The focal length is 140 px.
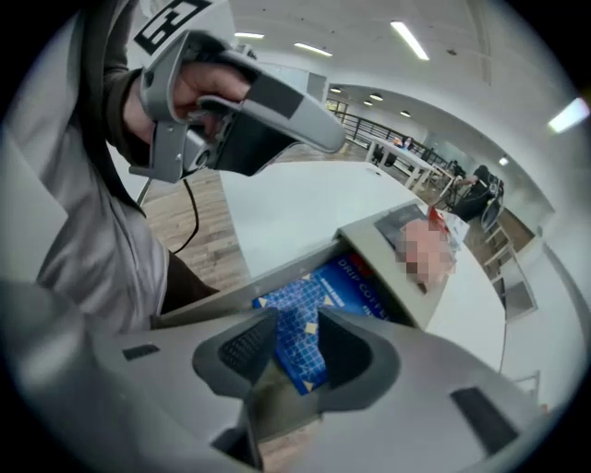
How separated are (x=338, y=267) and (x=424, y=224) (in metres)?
0.112

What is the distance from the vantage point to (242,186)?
264 mm

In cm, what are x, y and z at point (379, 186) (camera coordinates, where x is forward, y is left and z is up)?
(38.0, -25.4, 16.5)

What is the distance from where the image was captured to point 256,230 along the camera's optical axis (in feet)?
0.650

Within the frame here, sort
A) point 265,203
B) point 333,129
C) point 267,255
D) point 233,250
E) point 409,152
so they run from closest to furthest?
point 333,129 < point 267,255 < point 265,203 < point 233,250 < point 409,152

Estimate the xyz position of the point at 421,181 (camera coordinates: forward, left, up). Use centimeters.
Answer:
(156.8, -184.4, 85.9)

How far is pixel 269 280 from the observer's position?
0.381ft

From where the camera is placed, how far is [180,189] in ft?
4.467

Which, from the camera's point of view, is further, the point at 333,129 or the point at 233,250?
the point at 233,250

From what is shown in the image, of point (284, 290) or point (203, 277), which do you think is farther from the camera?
point (203, 277)

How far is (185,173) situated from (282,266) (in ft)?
0.375

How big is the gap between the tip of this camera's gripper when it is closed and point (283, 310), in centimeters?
2.6

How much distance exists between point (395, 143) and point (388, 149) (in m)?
0.279

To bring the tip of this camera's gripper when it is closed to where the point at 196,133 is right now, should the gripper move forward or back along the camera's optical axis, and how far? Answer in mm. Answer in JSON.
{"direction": "back", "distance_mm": 32}

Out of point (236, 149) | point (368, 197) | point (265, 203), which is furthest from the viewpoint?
point (368, 197)

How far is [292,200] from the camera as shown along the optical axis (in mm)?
258

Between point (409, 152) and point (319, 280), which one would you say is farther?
point (409, 152)

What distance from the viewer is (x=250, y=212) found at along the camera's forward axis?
22.1 cm

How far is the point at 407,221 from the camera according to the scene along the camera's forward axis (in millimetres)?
129

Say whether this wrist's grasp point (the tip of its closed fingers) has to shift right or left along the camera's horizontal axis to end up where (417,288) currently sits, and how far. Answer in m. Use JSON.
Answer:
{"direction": "right", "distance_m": 0.112}

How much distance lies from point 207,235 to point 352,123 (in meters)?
5.791

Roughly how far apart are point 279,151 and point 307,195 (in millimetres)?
167

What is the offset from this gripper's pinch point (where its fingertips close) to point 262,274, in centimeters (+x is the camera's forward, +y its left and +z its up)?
(0.2, 2.0, 2.5)

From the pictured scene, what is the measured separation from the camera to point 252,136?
104 mm

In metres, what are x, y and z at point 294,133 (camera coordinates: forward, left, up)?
(0.080, 0.002, 0.071)

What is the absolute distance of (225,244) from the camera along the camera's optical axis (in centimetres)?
105.0
